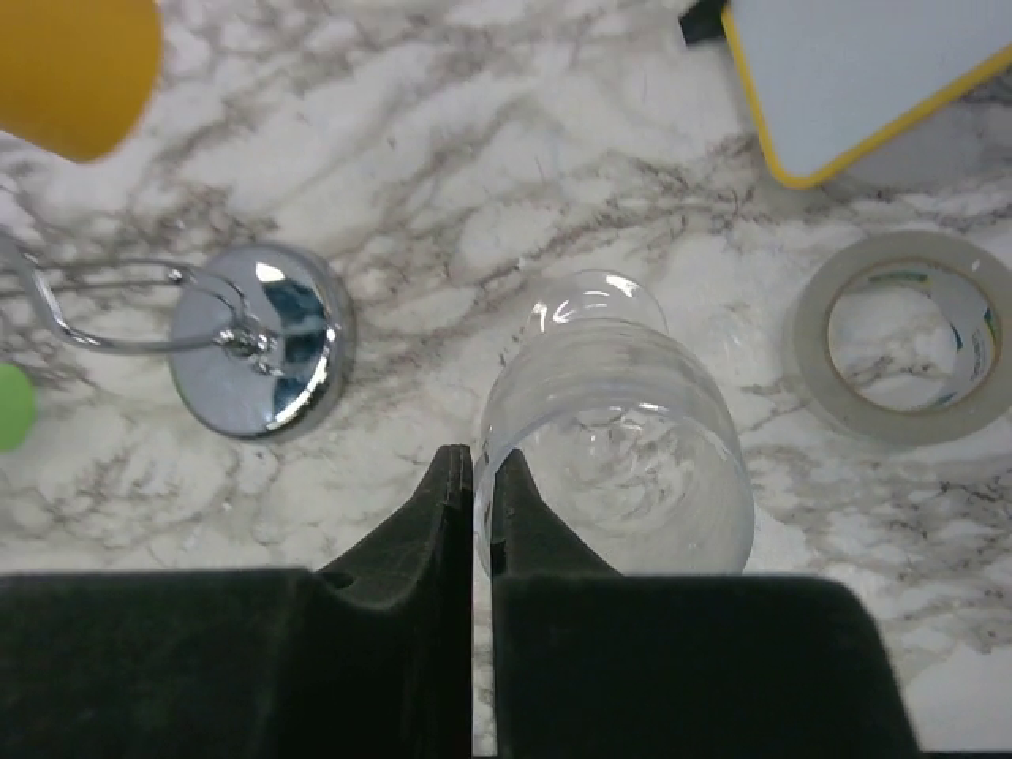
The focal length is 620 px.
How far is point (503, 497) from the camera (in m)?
0.107
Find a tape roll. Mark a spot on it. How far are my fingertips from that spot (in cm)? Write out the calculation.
Where the fingertips would meet: at (486, 465), depth: about 14.9 cm
Tape roll: at (965, 280), depth: about 30.5 cm
Forward = object depth - fingertip depth = 30.5 - 14.9 = 15.6 cm
Right of the fingertips: about 23.2 cm
Down from the fingertips: about -7.1 cm
Distance = sqrt(forward^2 + right^2 + down^2) = sqrt(15.6^2 + 23.2^2 + (-7.1)^2) = 28.8 cm
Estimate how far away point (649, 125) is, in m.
0.394
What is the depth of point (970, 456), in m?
0.335
